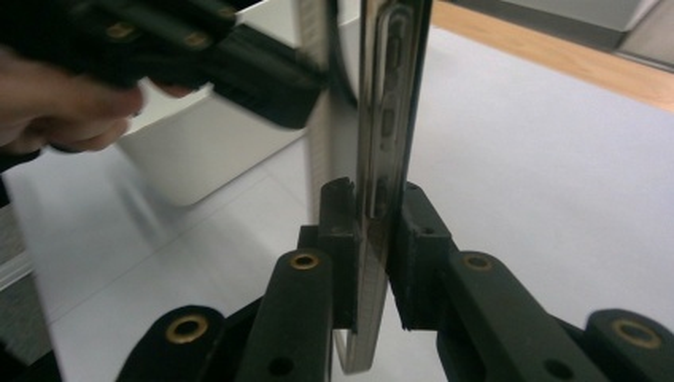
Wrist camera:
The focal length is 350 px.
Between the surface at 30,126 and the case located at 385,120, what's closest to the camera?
case located at 385,120
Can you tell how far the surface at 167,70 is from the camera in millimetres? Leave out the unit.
124
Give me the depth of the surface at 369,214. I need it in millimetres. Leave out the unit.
83
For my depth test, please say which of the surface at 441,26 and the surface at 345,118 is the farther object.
surface at 441,26
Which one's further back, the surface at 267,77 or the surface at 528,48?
surface at 528,48
